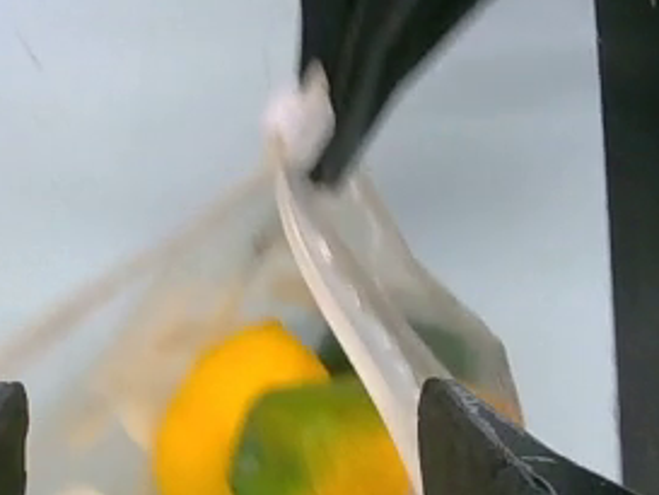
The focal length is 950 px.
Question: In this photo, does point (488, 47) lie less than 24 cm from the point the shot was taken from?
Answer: no

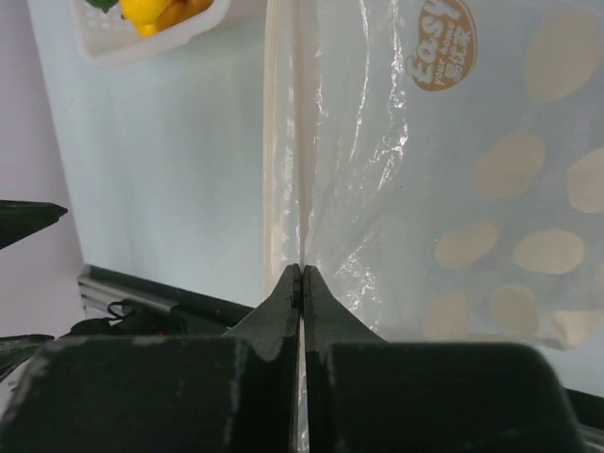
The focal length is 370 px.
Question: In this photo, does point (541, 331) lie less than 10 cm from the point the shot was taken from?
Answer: no

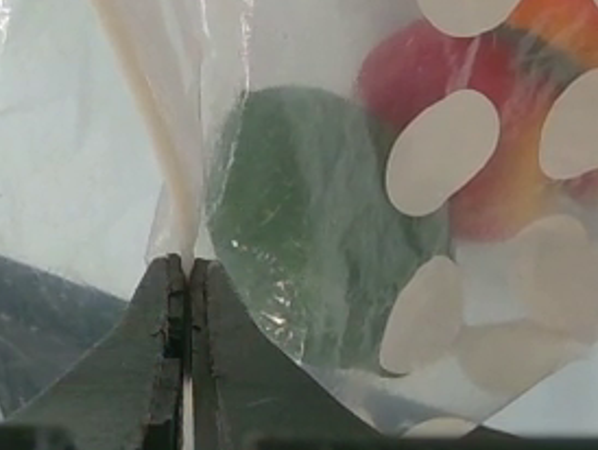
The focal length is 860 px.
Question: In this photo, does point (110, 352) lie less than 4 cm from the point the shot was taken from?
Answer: no

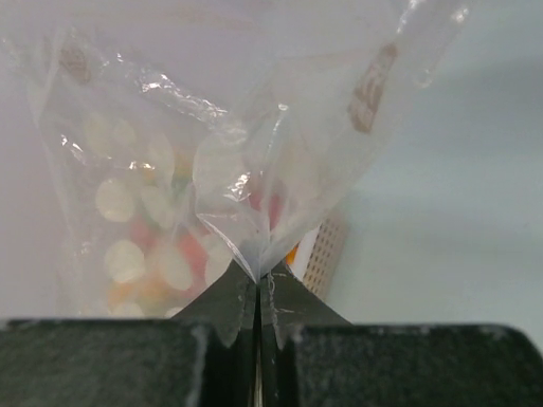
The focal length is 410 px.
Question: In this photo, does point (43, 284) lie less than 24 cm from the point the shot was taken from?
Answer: no

